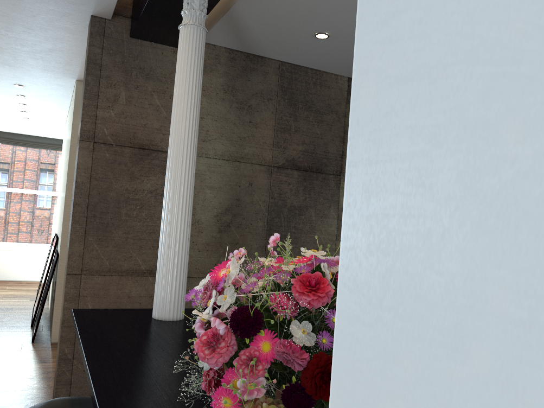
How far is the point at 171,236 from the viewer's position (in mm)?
2669

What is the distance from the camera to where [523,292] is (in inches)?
8.5

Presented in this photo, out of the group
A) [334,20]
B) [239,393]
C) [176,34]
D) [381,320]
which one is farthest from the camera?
[176,34]

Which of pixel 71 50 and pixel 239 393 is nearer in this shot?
pixel 239 393

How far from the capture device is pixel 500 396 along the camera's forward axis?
221mm

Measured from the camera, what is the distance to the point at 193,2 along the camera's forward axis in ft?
9.03

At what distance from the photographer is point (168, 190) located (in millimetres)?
2696

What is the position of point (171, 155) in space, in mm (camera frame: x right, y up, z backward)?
(-569, 274, -2715)

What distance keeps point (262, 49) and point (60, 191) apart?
15.8ft

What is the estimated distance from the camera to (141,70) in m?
3.83

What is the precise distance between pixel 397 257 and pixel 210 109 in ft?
12.8

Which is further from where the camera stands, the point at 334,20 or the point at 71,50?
the point at 71,50

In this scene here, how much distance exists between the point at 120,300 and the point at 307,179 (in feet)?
6.36

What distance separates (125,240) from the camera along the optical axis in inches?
148

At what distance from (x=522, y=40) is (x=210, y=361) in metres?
0.96

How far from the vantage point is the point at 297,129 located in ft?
14.5

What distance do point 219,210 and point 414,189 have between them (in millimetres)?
3849

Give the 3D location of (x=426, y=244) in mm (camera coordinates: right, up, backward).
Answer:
(87, -23, -271)

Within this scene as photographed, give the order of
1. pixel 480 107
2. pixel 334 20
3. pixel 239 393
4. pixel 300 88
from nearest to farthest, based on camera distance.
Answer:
pixel 480 107
pixel 239 393
pixel 334 20
pixel 300 88

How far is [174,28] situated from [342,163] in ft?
6.52

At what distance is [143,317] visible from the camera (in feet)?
8.83

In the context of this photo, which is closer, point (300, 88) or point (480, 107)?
point (480, 107)

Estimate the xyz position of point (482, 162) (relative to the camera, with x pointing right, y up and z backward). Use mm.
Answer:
(106, 21, -242)
